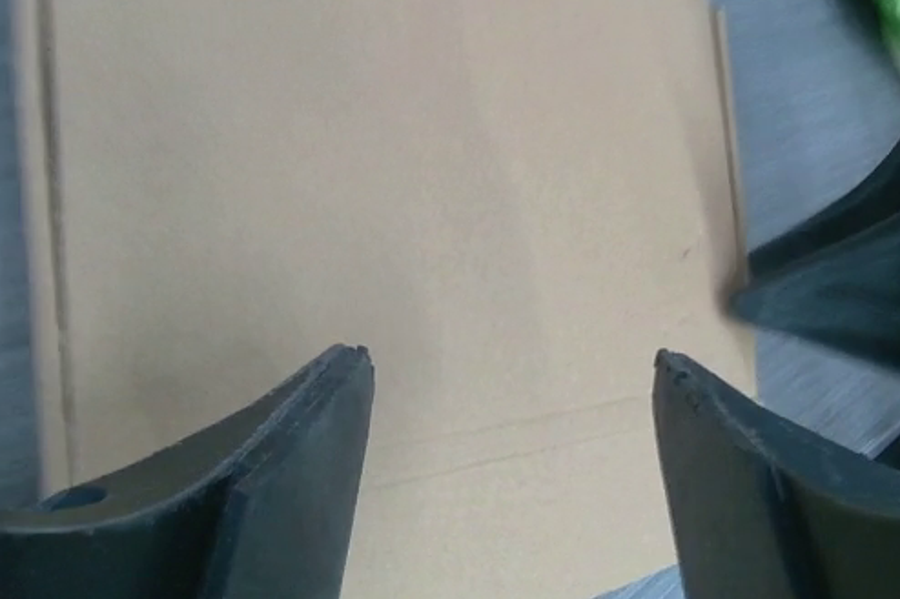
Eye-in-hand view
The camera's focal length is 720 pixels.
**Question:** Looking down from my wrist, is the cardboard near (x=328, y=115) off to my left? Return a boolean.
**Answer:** True

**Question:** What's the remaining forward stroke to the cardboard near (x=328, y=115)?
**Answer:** 92 mm

